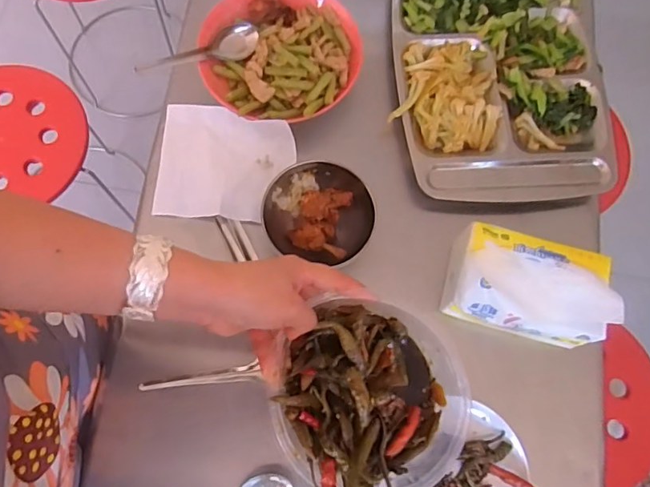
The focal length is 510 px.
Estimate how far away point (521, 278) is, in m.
0.494
